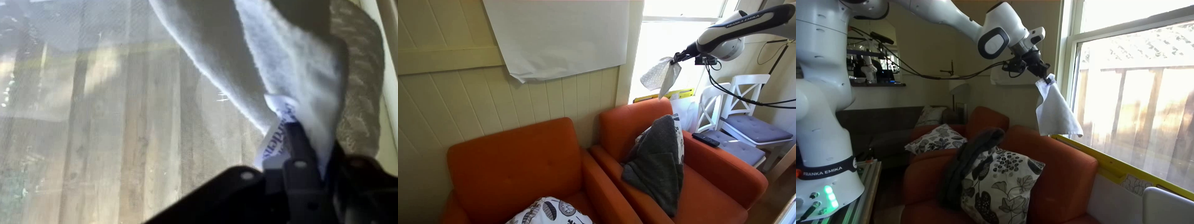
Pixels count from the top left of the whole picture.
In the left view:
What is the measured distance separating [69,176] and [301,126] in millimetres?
1851

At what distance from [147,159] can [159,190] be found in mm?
156

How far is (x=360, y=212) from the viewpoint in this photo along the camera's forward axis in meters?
0.110

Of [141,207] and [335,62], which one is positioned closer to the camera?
[335,62]

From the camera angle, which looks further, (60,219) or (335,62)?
(60,219)

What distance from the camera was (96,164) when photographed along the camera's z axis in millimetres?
1863

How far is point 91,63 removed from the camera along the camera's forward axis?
6.699ft

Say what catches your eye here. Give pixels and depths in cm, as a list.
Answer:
- wooden fence [154, 135]: 185.3 cm

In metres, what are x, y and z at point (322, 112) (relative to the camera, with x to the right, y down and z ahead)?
(0.048, 0.000, 0.144)

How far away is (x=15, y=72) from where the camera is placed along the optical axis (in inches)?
82.72

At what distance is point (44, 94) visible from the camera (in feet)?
6.664

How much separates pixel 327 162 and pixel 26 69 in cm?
218.1

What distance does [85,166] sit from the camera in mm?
1869

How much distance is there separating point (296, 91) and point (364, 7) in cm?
33.5

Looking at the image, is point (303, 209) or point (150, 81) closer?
point (303, 209)

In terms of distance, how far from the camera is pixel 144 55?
1996 mm

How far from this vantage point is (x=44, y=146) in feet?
6.361

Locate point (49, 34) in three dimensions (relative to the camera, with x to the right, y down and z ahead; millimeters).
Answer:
(-787, -416, 2137)
